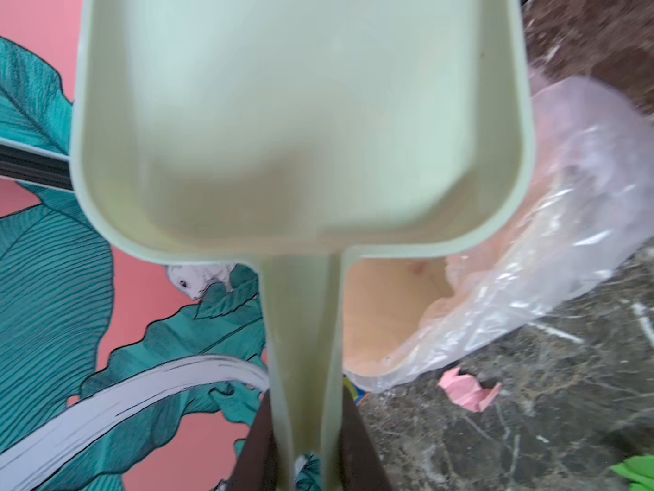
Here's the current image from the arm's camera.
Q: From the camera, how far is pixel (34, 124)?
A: 40.1 cm
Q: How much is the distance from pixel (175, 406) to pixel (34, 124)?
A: 41.8 cm
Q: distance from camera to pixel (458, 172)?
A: 9.5 cm
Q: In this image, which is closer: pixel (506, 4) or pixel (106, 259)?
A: pixel (506, 4)
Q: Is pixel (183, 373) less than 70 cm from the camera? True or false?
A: true
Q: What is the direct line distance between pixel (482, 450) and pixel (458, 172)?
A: 42.7 cm
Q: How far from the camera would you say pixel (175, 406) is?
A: 43.9 cm
